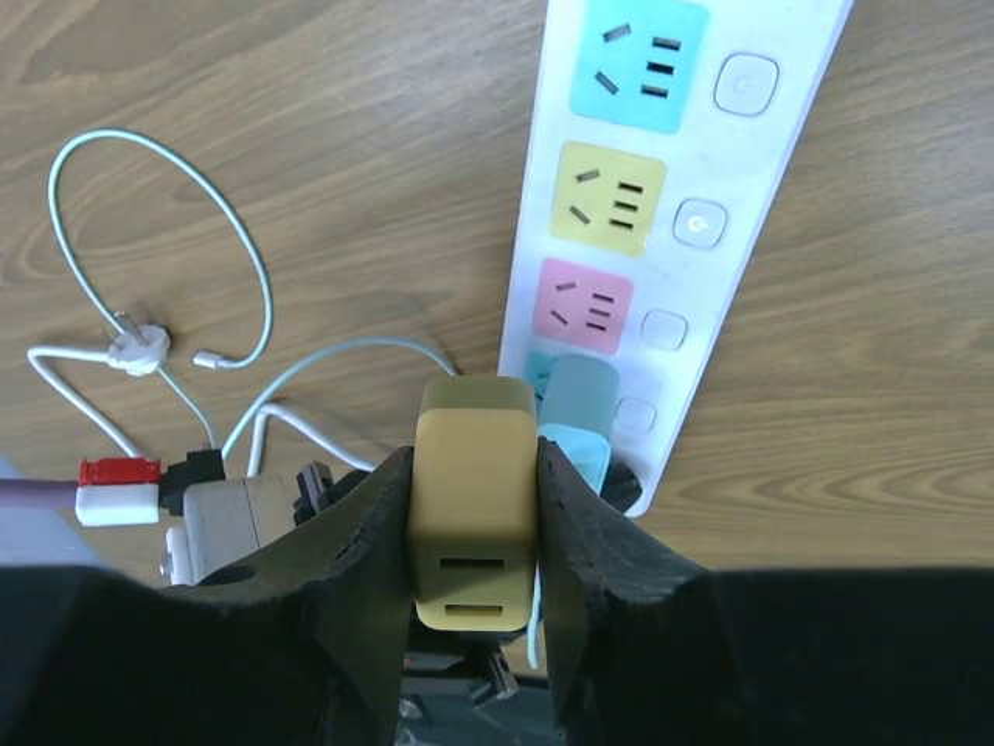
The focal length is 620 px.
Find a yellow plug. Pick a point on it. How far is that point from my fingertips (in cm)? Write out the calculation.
Where the fingertips would meet: at (478, 457), depth ≈ 14.9 cm
Yellow plug: at (474, 493), depth ≈ 12.1 cm
Ahead = object depth - fingertip depth = 12.1 - 14.9 = -2.8 cm
Right of the fingertips ≈ 0.0 cm
Down from the fingertips ≈ 0.4 cm
Total distance = sqrt(ahead^2 + right^2 + down^2) = sqrt((-2.8)^2 + 0.0^2 + 0.4^2) = 2.8 cm
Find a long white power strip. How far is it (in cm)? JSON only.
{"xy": [671, 104], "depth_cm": 17.6}
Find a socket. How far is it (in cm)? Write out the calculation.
Position in the image: (609, 190)
Opposite edges: (557, 187), (656, 211)
Size in the image = sqrt((656 - 557)^2 + (211 - 187)^2) = 102 px
Real size ≈ 3.3 cm
Depth = focal length * real size / size in the image = 620 * 3.3 / 102 = 20.1 cm
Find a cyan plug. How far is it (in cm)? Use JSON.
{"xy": [581, 395], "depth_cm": 22.3}
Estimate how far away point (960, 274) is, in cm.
20.3
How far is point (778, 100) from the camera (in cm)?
16.7
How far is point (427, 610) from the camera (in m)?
0.13
